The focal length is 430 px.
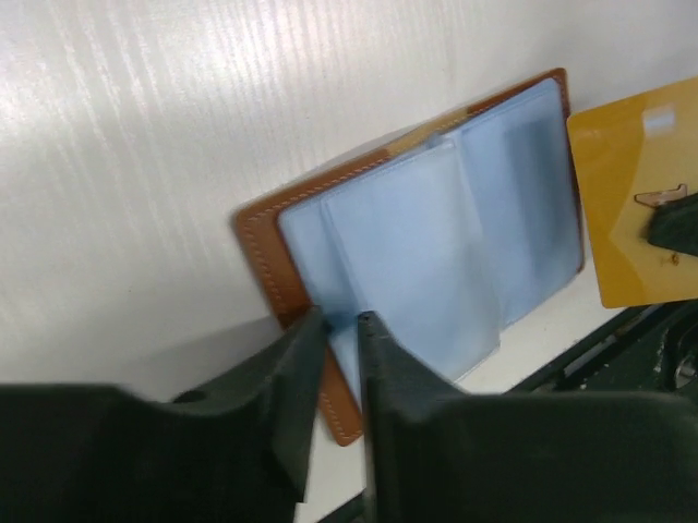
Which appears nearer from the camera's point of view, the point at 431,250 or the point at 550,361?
the point at 431,250

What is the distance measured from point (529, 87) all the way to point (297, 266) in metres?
0.128

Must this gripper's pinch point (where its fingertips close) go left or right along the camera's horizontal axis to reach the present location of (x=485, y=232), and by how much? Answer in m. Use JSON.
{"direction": "right", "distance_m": 0.061}

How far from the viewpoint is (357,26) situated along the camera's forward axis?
0.140 m

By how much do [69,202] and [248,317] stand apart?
61 mm

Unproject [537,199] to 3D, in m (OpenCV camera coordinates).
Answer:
(0.082, -0.030, 0.188)

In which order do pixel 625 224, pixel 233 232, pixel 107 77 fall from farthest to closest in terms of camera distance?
pixel 625 224 > pixel 233 232 > pixel 107 77

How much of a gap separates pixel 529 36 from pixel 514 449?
0.195 meters

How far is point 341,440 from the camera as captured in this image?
0.169m

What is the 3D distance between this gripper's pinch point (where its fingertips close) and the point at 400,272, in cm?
3.1

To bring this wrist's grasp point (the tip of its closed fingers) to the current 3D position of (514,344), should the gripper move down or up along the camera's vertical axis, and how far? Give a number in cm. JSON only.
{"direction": "down", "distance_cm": 2.2}

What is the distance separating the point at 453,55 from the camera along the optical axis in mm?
161

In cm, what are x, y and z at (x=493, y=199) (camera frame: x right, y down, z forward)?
(5.8, -2.7, 17.3)

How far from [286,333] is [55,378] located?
0.067 metres

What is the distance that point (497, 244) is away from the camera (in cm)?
18.1

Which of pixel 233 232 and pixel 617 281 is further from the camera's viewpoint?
pixel 617 281

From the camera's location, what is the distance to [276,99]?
132mm

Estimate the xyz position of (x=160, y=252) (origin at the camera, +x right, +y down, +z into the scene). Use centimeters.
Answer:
(-5.6, -0.4, 12.4)

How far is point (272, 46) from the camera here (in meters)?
0.128

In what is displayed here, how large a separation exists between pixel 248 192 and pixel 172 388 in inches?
2.63

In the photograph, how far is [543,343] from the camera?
9.16 inches

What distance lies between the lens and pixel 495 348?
7.59 inches

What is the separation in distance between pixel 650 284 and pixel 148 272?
0.182m

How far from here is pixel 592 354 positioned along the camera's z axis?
10.90 inches

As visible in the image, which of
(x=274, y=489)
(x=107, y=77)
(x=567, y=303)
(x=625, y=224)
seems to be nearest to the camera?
(x=274, y=489)

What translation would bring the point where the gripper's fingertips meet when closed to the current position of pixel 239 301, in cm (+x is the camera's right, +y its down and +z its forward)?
(-3.0, -0.7, -0.9)
